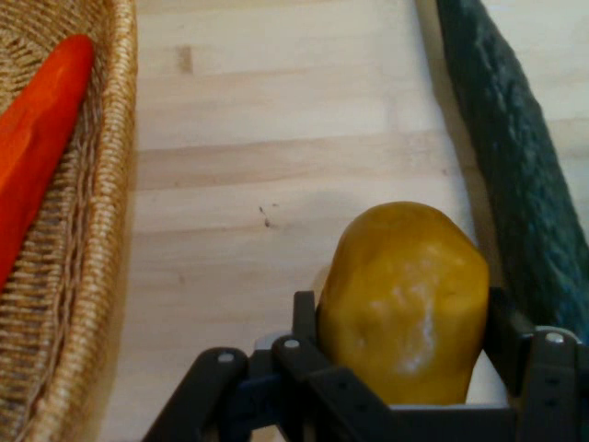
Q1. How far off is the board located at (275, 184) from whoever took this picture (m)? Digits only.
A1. 0.290

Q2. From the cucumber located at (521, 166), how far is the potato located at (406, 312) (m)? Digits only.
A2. 0.137

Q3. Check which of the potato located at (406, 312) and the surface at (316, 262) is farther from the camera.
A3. surface at (316, 262)

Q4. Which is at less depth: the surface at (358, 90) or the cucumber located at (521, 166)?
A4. cucumber located at (521, 166)

